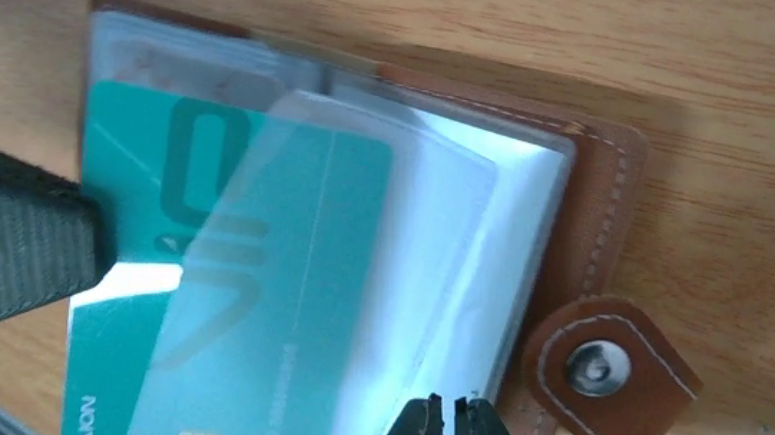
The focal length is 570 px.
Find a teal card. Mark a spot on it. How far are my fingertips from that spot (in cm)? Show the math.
Where the fingertips would meet: pixel (447, 428), depth ~ 9.5 cm
Teal card: pixel (211, 344), depth ~ 11.0 cm
Forward = object depth - fingertip depth = 11.0 - 9.5 = 1.5 cm
Right of the fingertips ~ -4.6 cm
Down from the fingertips ~ -1.1 cm
Straight-line distance = sqrt(forward**2 + right**2 + down**2) = sqrt(1.5**2 + (-4.6)**2 + (-1.1)**2) = 5.0 cm
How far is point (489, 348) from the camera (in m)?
0.12
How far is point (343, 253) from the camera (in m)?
0.11
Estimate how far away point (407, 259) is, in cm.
11.4
